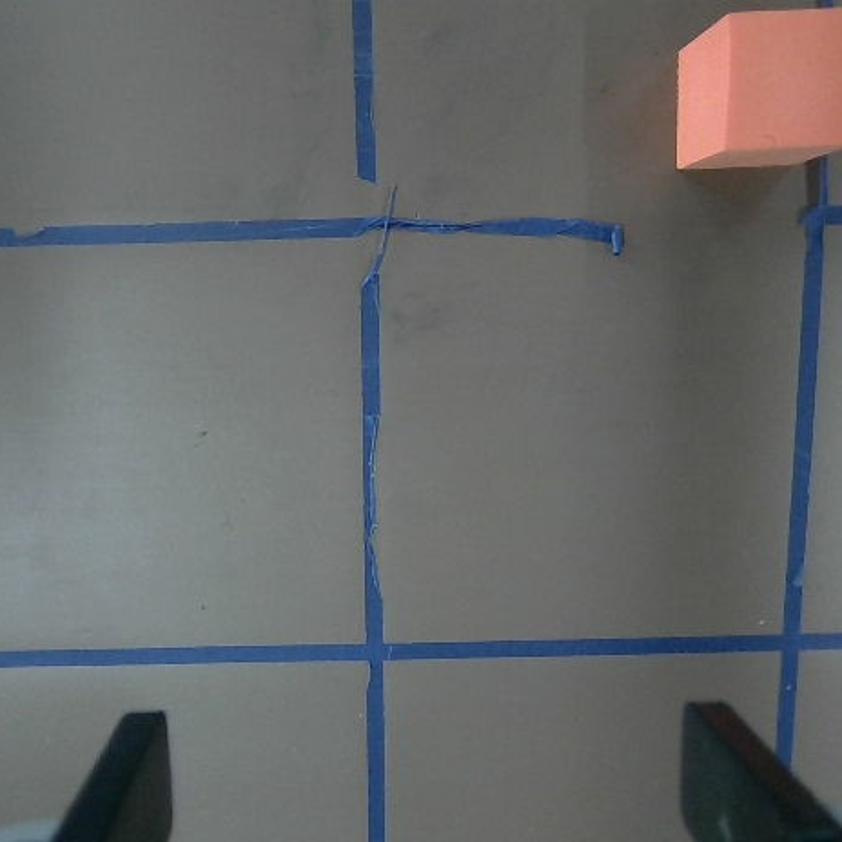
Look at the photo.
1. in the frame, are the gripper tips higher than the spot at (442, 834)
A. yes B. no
A
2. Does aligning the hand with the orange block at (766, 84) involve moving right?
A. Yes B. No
A
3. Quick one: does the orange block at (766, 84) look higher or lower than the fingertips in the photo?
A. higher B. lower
A
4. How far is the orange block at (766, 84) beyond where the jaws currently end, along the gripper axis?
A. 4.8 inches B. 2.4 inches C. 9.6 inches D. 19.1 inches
C
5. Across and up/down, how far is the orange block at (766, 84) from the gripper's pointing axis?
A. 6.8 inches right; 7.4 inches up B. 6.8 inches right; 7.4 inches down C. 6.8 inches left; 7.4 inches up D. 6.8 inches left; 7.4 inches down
A
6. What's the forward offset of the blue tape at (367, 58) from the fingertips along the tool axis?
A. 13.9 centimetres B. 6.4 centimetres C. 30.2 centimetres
C
